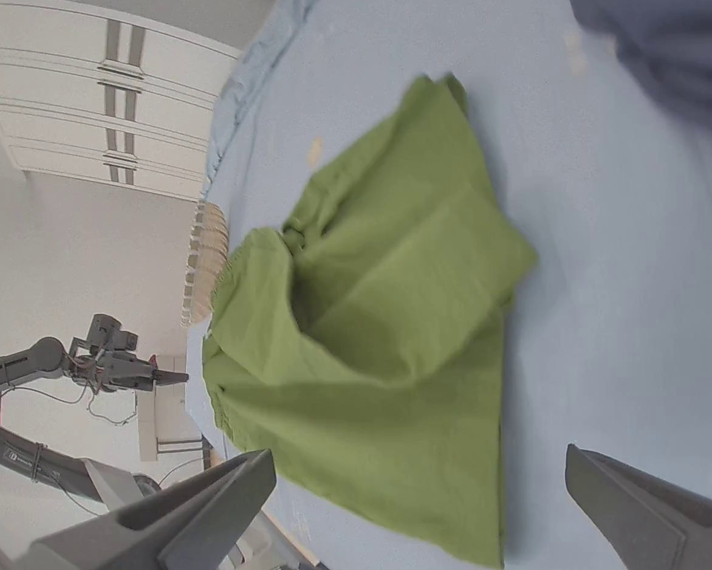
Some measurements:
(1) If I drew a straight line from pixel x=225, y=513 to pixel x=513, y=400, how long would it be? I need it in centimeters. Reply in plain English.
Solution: The actual distance between pixel x=225, y=513 and pixel x=513, y=400 is close to 11.6 cm.
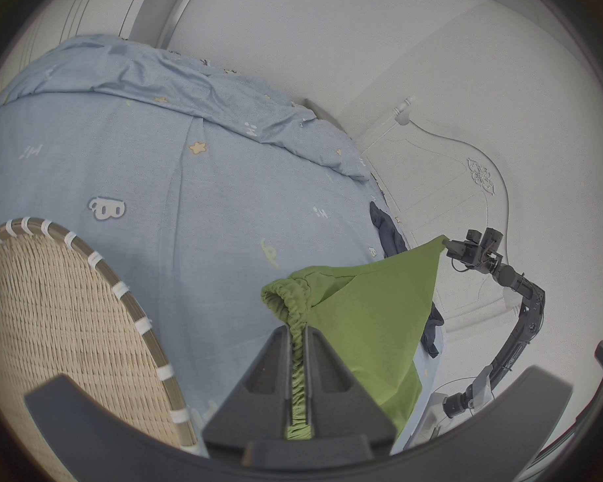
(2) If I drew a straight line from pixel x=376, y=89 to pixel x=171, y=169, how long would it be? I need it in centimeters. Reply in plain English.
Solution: The actual distance between pixel x=376, y=89 and pixel x=171, y=169 is close to 170.3 cm.
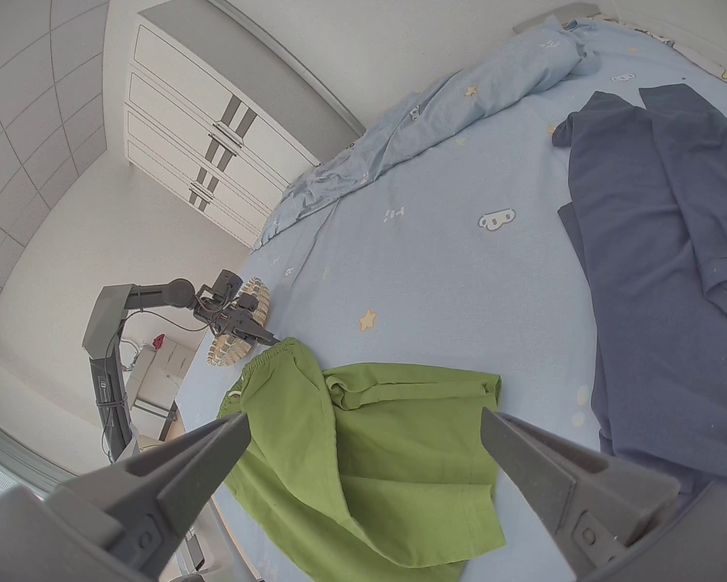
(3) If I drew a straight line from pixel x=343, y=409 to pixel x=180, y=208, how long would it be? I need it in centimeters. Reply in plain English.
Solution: The actual distance between pixel x=343, y=409 and pixel x=180, y=208 is close to 286.4 cm.
